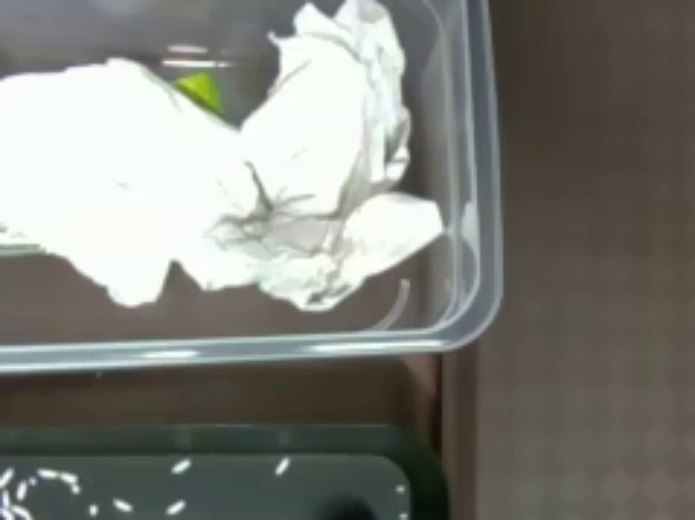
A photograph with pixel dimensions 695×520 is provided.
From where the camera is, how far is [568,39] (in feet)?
1.294

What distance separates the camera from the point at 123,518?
34.8 cm

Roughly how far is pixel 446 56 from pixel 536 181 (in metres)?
0.089

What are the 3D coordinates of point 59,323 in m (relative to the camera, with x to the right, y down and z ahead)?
(-0.097, 0.024, 0.364)

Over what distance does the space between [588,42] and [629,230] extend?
0.269ft

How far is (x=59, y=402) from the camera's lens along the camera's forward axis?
0.358 metres

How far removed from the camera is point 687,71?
1.292 ft

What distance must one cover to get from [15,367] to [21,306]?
2.40 inches

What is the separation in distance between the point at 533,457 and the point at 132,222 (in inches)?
6.49

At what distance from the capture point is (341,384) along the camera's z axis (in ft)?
1.185

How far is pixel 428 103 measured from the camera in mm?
324

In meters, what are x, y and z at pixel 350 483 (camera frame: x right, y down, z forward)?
(0.001, 0.082, 0.352)

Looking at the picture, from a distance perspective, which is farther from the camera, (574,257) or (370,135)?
(574,257)

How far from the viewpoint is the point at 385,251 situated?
327mm

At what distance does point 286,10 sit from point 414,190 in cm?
7.3

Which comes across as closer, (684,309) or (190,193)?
(190,193)

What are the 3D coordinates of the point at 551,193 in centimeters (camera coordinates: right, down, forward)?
(8.2, -2.8, 38.0)

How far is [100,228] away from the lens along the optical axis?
34.3 centimetres

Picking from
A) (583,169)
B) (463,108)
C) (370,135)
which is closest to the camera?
(463,108)

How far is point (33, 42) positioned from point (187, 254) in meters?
0.093

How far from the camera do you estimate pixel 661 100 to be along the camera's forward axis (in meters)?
0.390

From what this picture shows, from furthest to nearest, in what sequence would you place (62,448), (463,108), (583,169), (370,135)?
(583,169) → (62,448) → (370,135) → (463,108)

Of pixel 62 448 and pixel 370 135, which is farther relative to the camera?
pixel 62 448
